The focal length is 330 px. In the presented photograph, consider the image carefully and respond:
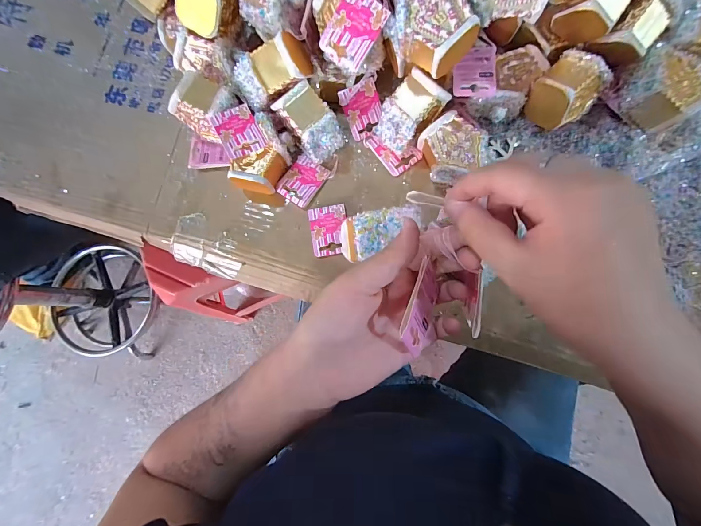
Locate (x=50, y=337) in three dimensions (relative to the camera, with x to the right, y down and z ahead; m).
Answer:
(-1.057, 0.261, 1.148)

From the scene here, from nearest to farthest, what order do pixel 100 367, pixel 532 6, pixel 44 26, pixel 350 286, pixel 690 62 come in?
pixel 350 286
pixel 532 6
pixel 690 62
pixel 44 26
pixel 100 367

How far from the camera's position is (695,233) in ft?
1.201

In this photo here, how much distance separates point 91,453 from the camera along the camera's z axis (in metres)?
1.147

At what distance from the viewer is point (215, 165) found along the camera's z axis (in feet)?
1.372

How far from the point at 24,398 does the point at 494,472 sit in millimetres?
1595

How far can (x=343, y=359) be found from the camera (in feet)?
0.711

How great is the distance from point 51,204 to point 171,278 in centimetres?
24.9

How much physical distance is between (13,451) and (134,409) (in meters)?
0.428

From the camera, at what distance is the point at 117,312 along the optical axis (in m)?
1.030

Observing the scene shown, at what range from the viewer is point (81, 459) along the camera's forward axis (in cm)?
113.3

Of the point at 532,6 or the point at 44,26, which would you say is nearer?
the point at 532,6

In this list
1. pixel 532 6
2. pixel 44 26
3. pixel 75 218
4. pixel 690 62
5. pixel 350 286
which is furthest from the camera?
pixel 44 26

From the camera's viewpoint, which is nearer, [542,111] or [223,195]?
[542,111]

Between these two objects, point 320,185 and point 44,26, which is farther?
point 44,26

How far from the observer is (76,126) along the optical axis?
0.458 metres

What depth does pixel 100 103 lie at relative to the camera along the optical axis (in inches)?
18.17

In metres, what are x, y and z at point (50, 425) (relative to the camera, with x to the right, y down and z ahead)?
(-1.040, 0.565, 1.131)

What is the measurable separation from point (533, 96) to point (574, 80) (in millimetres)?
38

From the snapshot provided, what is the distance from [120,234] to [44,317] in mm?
1039

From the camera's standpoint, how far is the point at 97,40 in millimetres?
477

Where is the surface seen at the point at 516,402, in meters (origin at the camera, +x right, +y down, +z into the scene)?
(0.251, 0.212, 0.494)

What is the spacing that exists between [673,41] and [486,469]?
462 millimetres
